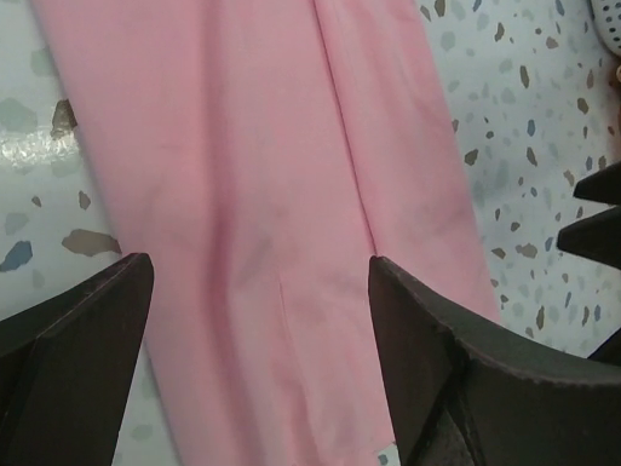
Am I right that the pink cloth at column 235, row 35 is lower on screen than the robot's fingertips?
no

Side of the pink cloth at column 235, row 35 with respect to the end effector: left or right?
left

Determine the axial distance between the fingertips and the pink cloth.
15.9 cm

